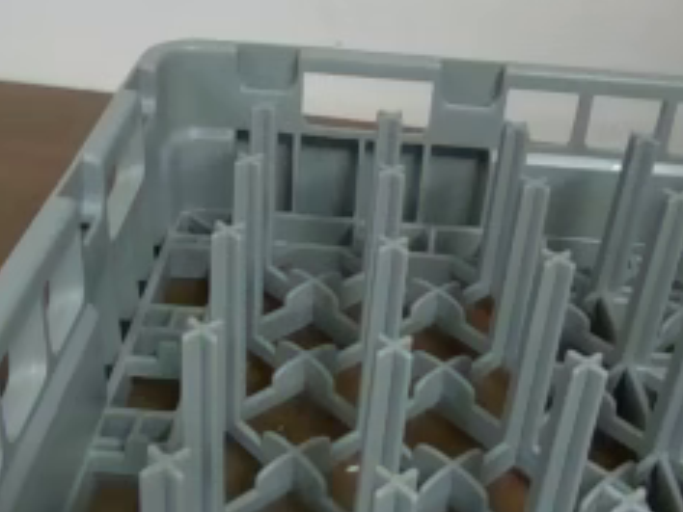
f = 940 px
Distance, the surface at 400,394 to the surface at 496,209?
A. 36 centimeters B. 19 centimeters
B
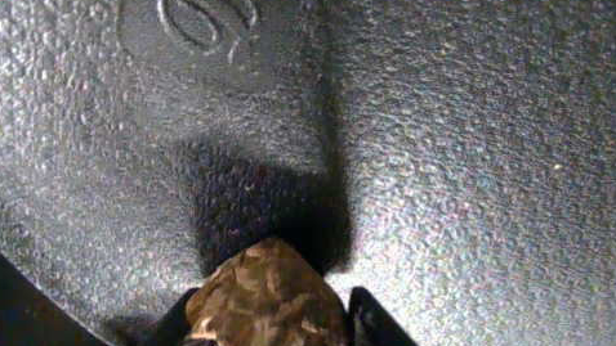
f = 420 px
Distance, the surface at 378,227 to the surface at 276,10?
A. 3 centimeters B. 9 centimeters C. 15 centimeters D. 5 centimeters
D
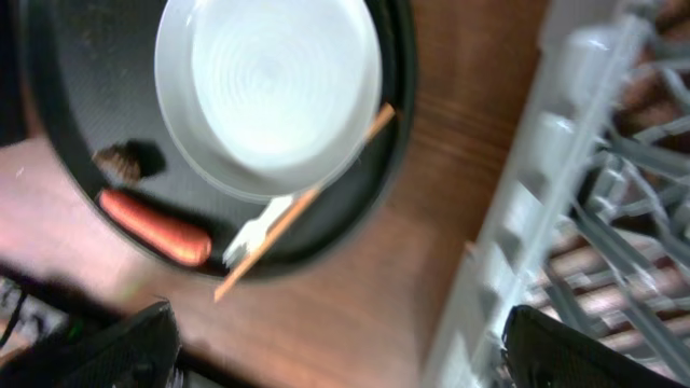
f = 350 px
Distance, the surface at 178,308 to the surface at 551,296?
A. 12 centimeters B. 65 centimeters C. 22 centimeters D. 37 centimeters
D
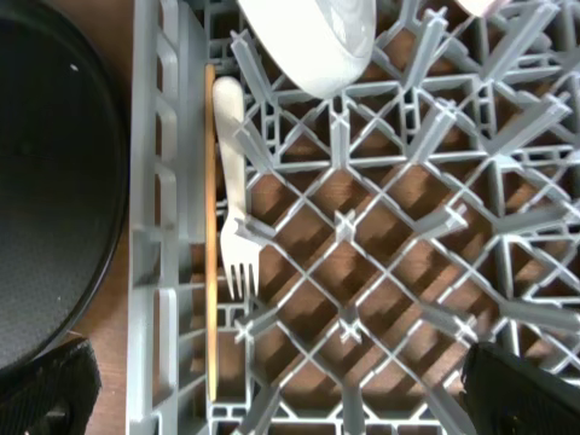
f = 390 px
Distance, the surface at 169,121 to the surface at 351,177?
A. 13 centimeters B. 27 centimeters
A
